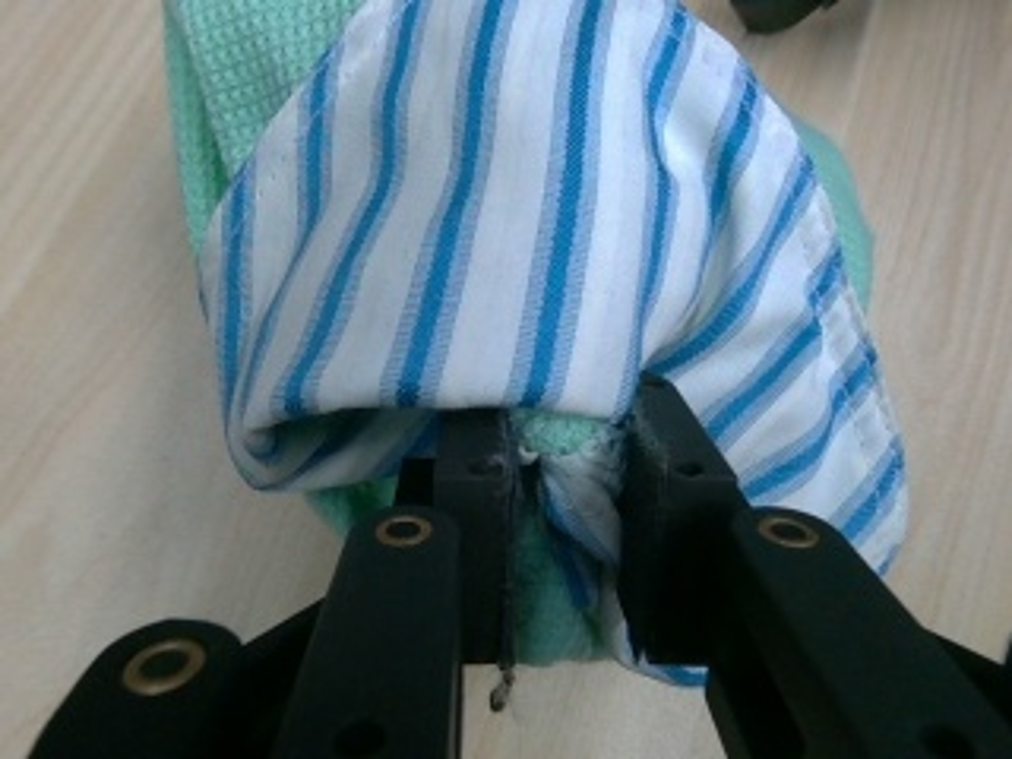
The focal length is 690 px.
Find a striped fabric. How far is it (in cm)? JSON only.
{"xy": [523, 222], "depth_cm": 8.9}
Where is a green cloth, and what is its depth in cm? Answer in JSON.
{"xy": [248, 45], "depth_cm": 10.2}
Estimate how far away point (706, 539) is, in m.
0.077
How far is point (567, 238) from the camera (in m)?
0.088
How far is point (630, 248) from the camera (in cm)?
9.0
